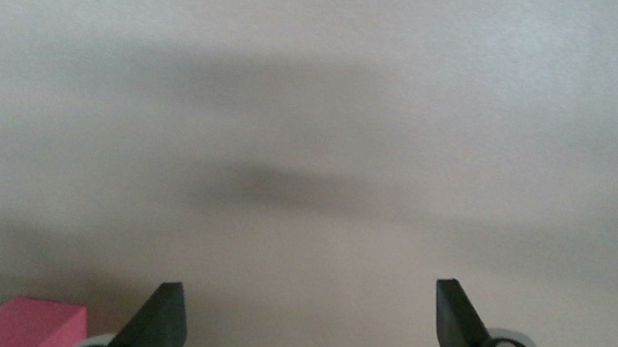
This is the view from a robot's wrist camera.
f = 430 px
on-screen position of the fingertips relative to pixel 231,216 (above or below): below
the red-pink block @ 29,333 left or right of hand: left
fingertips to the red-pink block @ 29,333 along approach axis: 12.5 centimetres
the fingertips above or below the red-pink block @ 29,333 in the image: above
